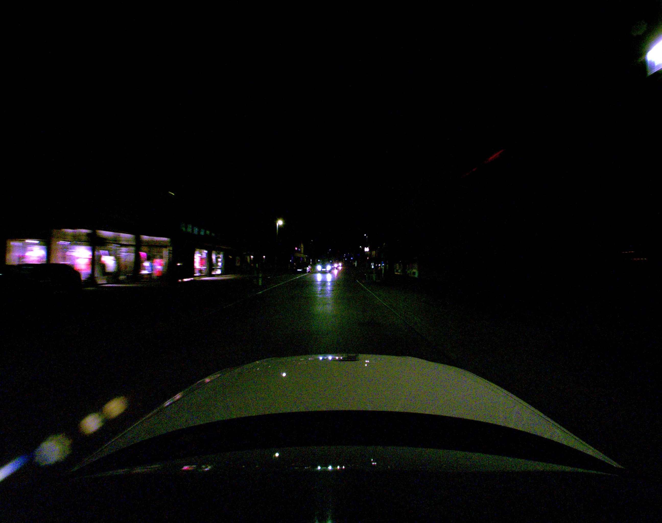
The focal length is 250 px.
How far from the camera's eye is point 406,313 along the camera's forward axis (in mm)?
7177

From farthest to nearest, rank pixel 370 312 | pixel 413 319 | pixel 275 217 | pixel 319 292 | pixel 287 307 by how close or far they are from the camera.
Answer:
pixel 275 217 → pixel 319 292 → pixel 287 307 → pixel 370 312 → pixel 413 319

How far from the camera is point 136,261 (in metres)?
16.9

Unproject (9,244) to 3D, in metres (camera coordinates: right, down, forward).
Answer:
(-19.00, -0.89, 14.45)

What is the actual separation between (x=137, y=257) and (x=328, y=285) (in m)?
13.2

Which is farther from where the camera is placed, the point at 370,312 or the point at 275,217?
the point at 275,217

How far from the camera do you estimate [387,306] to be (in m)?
8.53

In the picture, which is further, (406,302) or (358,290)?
(358,290)

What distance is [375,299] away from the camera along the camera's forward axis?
10.3 meters

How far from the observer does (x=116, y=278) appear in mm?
15662

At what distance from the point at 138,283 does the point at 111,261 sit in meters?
3.31

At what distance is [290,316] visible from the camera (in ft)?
23.5

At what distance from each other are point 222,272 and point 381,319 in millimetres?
21992

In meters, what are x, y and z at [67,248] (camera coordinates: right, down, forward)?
(-15.98, -0.68, 14.75)

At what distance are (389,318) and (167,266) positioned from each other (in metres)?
17.0

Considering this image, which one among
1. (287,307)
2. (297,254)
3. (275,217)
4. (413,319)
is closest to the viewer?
(413,319)

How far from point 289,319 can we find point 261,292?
6.52 m

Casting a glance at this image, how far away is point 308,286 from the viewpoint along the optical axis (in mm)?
15935

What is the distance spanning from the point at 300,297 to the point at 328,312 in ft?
11.4

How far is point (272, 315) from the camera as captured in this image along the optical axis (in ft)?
23.7

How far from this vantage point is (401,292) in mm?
11910

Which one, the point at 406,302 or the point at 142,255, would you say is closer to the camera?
the point at 406,302

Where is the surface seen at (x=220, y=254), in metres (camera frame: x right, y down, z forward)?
(-11.31, -0.57, 24.30)
